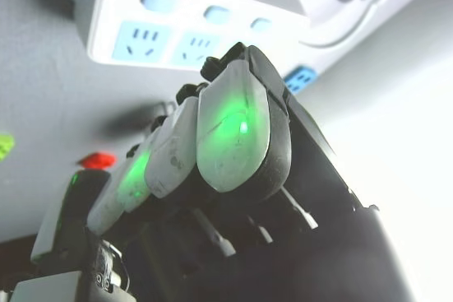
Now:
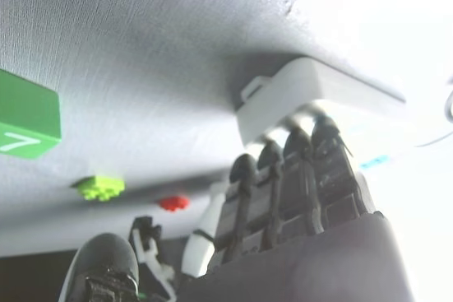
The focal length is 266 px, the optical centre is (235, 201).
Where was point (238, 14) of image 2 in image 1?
out of view
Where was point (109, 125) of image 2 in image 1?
out of view
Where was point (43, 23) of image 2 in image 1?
out of view
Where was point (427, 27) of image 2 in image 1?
out of view
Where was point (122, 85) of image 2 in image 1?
out of view
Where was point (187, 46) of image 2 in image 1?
out of view
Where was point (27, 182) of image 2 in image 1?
out of view
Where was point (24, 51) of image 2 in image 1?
out of view
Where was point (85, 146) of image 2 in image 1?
out of view
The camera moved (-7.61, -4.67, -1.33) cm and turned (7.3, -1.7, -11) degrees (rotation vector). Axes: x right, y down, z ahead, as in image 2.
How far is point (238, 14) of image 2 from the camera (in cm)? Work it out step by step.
Same point in image 1: out of view, so can't triangulate
Depth by eye: about 13.3 cm
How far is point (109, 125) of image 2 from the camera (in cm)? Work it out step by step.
Same point in image 1: out of view, so can't triangulate
Depth by eye: about 19.7 cm
